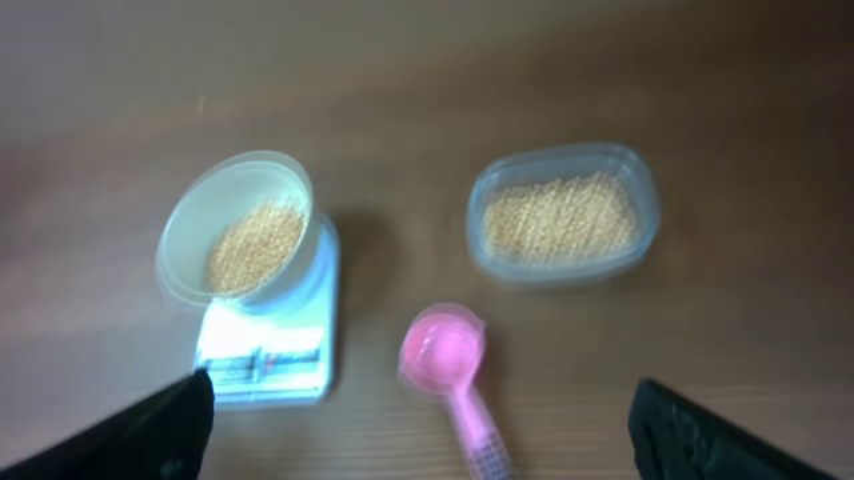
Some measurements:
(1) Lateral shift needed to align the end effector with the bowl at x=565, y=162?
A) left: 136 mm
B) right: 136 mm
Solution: B
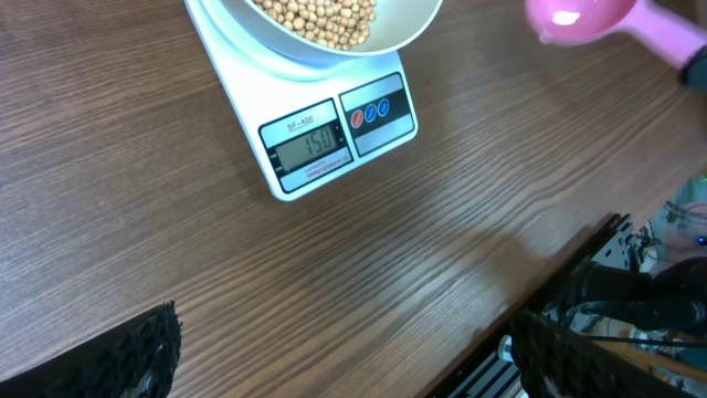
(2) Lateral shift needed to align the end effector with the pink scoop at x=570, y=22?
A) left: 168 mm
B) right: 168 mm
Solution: B
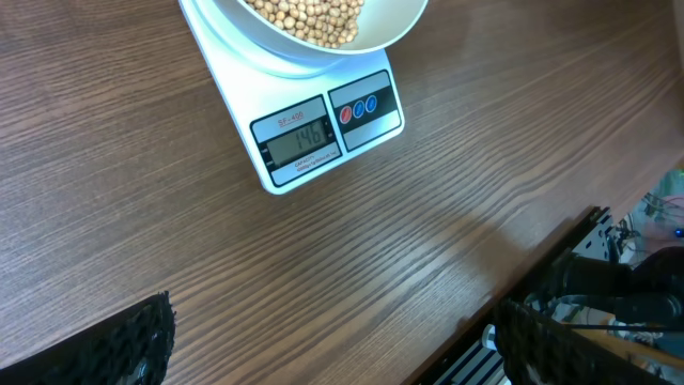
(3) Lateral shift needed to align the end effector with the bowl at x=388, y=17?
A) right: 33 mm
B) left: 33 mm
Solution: A
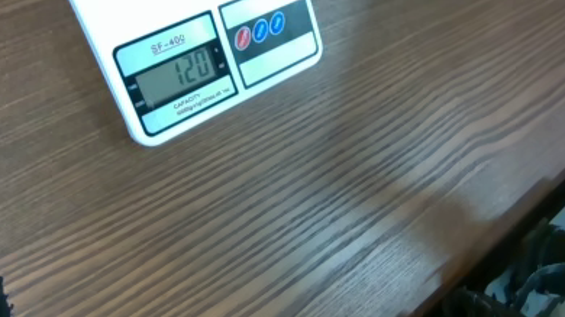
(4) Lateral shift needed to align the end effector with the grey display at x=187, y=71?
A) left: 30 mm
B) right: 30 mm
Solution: A
